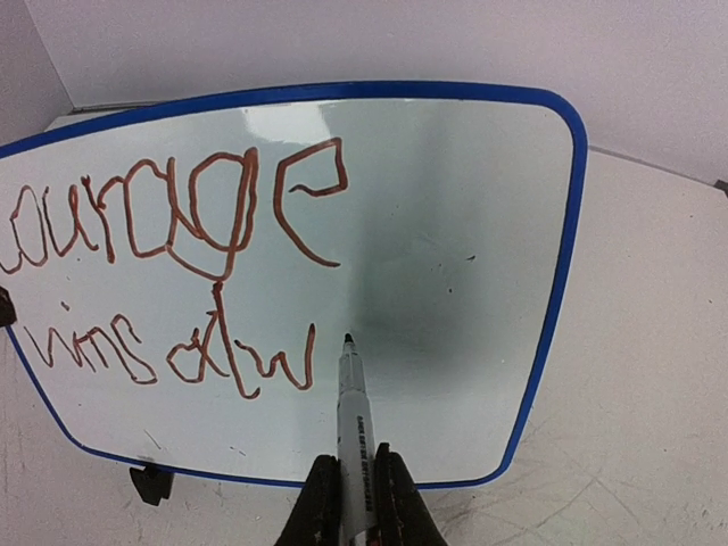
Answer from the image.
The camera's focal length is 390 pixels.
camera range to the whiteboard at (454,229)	139 mm.
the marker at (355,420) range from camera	106 mm.
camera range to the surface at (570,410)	250 mm.
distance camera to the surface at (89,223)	144 mm.
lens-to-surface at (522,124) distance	120 mm.
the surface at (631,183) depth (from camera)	379 mm.
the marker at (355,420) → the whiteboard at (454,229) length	76 mm.
